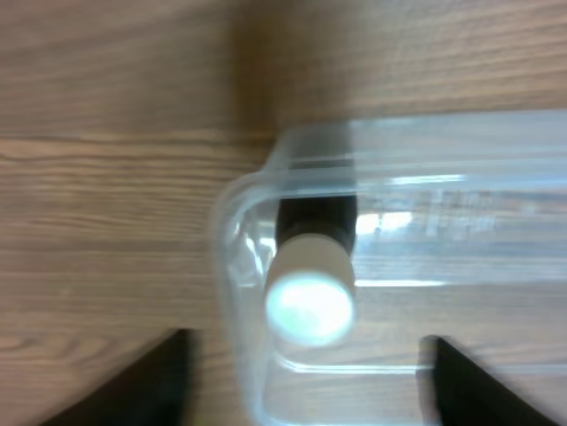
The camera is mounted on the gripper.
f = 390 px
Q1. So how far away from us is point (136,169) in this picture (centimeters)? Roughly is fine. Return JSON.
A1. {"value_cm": 23}

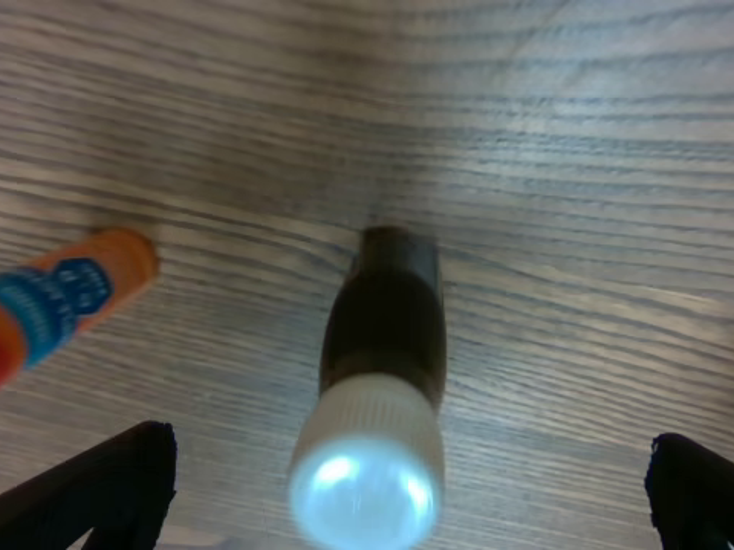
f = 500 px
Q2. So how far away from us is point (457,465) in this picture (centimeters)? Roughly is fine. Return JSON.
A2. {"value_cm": 22}

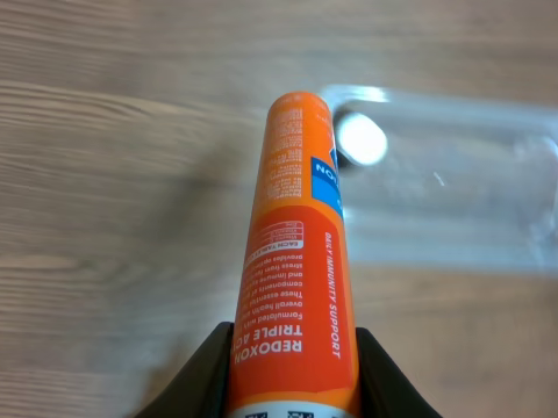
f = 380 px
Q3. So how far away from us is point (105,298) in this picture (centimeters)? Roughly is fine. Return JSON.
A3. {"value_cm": 38}

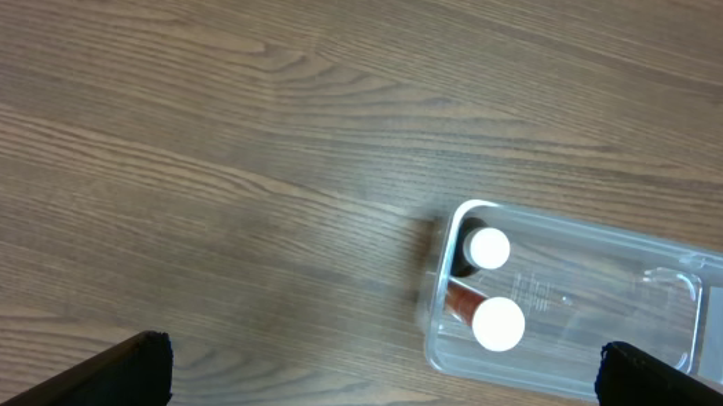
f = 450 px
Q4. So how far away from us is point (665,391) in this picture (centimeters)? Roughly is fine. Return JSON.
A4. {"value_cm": 7}

